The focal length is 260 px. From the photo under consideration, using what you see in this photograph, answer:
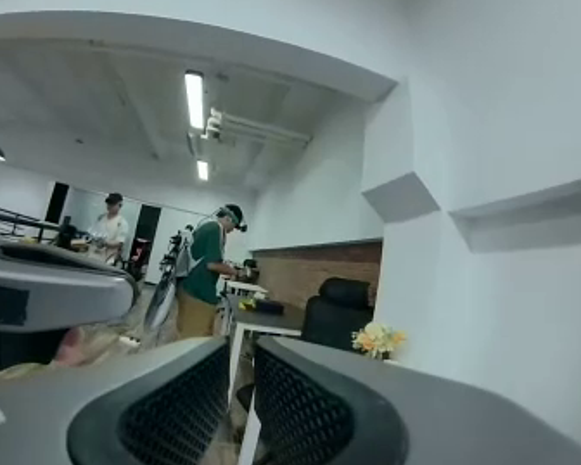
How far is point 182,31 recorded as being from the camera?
0.974 meters

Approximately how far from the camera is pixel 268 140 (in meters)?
3.435

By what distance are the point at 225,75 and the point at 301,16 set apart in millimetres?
1598

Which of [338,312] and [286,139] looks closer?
[338,312]

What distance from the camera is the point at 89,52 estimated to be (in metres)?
2.329

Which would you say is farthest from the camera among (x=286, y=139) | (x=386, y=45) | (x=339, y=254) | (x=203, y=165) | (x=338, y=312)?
(x=203, y=165)

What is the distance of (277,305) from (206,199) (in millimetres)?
3661

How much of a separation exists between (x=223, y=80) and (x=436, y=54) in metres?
2.087

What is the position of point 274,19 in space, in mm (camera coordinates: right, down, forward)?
(-40, -1038, 1047)

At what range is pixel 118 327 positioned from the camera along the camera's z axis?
8.886ft

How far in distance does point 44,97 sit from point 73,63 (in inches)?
63.61

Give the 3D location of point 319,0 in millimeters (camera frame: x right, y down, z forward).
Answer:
(215, -1268, 1148)

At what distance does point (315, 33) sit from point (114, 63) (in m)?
3.187

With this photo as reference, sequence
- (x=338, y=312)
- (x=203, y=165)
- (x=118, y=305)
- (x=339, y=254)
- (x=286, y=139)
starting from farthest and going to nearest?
1. (x=203, y=165)
2. (x=286, y=139)
3. (x=339, y=254)
4. (x=338, y=312)
5. (x=118, y=305)

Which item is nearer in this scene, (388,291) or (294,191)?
(388,291)

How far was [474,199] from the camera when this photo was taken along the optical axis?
0.952 m

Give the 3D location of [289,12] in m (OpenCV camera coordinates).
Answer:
(0.041, -1.111, 1.079)

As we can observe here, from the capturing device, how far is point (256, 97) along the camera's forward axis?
320.5cm

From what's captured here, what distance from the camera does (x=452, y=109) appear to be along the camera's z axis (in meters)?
1.091

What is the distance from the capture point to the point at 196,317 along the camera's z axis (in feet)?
6.268

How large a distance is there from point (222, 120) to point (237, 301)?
2.192 m

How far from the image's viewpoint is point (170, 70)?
2.831m

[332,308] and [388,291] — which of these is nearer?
[388,291]
